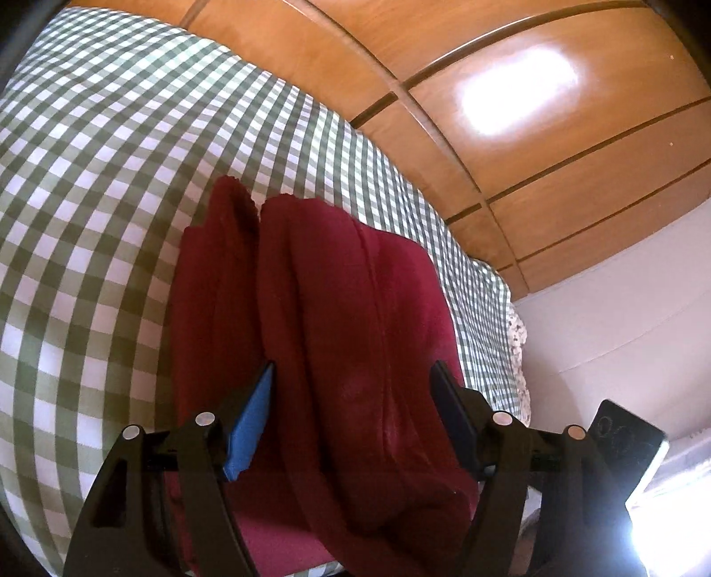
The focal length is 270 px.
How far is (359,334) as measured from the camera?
136 mm

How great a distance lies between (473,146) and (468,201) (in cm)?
17.2

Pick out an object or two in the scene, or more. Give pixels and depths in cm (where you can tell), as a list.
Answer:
- dark red cloth (337, 337): 13.3 cm
- black housing (622, 448)
- orange wooden panel wall (510, 132): 44.8 cm
- green-and-white checked bed cover (89, 187)

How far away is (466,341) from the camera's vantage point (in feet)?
1.63

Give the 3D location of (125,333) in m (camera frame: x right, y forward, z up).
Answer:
(-0.119, 0.104, -0.020)

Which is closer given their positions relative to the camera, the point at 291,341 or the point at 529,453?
the point at 529,453

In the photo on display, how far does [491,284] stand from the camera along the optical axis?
32.74 inches

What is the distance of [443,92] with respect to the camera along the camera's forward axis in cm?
38.5

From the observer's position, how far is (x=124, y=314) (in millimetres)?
107

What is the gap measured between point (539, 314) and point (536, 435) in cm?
136.2

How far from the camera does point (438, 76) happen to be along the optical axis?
0.36m

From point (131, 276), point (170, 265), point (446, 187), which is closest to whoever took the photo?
point (131, 276)

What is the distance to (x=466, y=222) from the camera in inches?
28.12

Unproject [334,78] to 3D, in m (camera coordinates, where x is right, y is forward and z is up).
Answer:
(-0.037, 0.360, 0.371)

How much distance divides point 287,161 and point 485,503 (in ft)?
1.05

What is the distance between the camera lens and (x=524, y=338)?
3.227 ft

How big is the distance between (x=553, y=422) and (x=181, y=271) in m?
1.41

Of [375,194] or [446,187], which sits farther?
[446,187]
